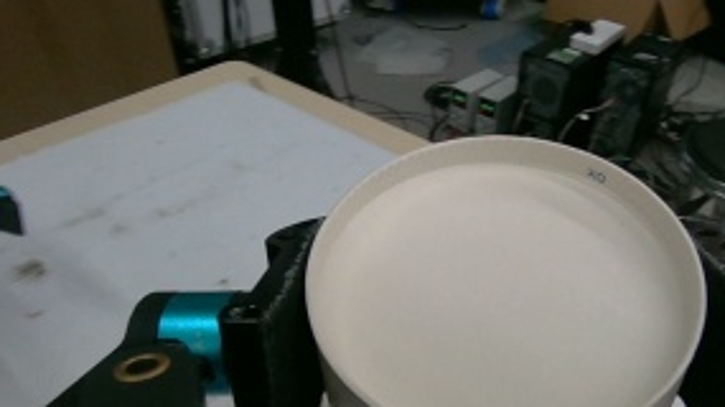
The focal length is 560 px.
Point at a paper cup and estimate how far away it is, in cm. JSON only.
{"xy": [504, 286], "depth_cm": 8.7}
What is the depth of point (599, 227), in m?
0.096
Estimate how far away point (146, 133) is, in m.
0.611
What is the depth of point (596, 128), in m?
1.807
